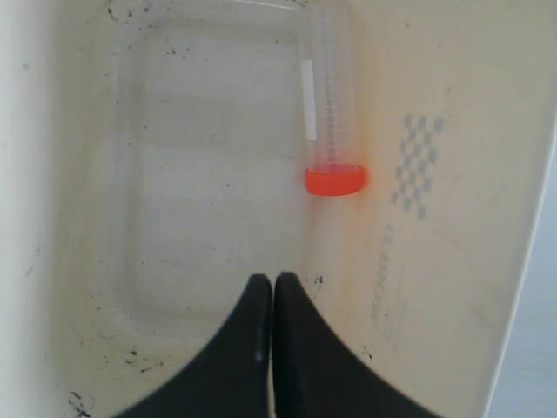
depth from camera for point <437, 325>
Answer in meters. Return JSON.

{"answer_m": 0.181}

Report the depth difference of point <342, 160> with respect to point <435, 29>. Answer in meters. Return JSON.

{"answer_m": 0.072}

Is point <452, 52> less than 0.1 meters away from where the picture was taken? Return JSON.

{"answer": false}

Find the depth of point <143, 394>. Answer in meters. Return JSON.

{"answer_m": 0.243}

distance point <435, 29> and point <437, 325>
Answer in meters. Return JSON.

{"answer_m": 0.123}

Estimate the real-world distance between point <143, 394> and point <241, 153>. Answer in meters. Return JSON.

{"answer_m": 0.149}

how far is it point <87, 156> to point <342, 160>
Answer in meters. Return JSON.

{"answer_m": 0.146}

